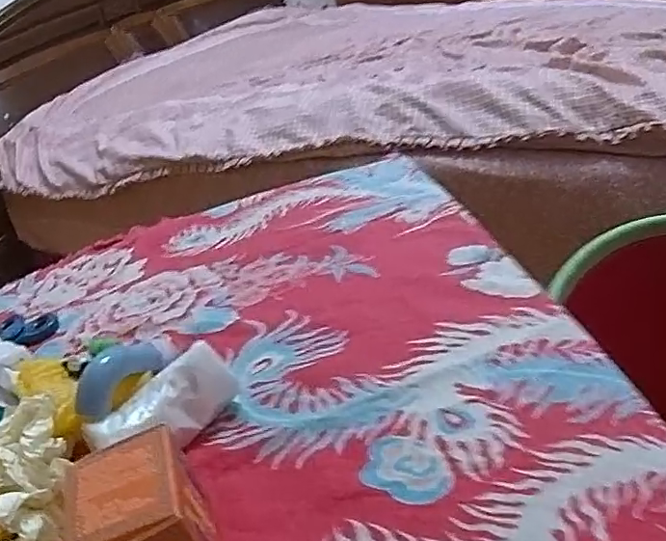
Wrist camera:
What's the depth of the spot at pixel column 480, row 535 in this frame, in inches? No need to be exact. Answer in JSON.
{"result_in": 7}

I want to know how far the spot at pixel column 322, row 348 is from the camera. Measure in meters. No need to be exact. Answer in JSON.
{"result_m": 0.30}

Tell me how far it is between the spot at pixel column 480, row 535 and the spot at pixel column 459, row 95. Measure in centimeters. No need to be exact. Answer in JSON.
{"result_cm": 80}

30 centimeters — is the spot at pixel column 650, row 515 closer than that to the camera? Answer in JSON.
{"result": true}

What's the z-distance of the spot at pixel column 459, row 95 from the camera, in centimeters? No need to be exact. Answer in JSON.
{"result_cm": 88}

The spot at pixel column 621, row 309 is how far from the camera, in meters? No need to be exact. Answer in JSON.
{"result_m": 0.39}

